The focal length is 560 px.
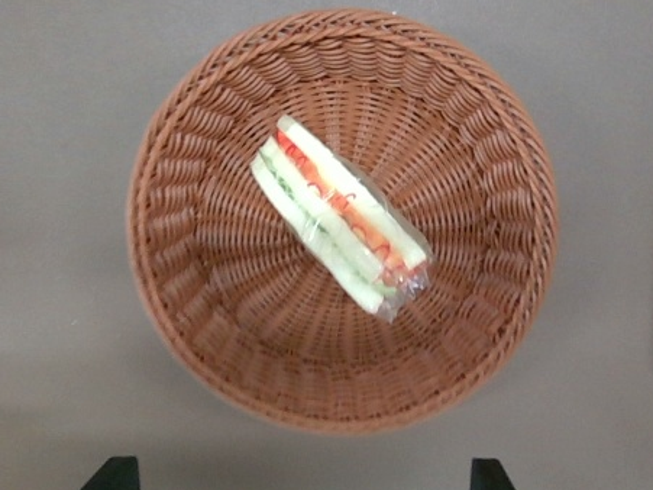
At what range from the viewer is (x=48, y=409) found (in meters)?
0.479

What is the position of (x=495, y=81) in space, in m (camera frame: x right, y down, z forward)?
(0.106, -0.101, 0.353)

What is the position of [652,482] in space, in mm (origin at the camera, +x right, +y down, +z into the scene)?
(292, 212, 474)

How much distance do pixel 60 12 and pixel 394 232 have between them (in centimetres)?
28.9

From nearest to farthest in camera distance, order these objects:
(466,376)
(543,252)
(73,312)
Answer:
(543,252)
(466,376)
(73,312)

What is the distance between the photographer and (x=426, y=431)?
471 mm

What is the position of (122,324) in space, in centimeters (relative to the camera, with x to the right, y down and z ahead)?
(-16.6, 6.5, 46.0)

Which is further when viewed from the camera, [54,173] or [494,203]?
[54,173]

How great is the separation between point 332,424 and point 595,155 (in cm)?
28.3

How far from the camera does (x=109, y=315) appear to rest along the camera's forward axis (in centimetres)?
45.9

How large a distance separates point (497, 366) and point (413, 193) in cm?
13.9

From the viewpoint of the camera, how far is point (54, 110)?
0.427m

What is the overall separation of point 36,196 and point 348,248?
0.263m

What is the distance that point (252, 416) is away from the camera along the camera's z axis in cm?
47.4

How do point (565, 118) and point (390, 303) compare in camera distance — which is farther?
point (565, 118)

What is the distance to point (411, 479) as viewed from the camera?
481 mm

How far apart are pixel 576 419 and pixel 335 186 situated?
305 millimetres

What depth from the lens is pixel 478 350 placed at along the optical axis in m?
0.405

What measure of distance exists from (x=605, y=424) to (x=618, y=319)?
0.096m

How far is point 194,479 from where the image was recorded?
0.488 metres

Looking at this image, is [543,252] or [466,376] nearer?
[543,252]

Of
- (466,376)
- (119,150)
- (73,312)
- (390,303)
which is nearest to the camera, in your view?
(390,303)

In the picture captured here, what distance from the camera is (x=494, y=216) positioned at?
413 millimetres
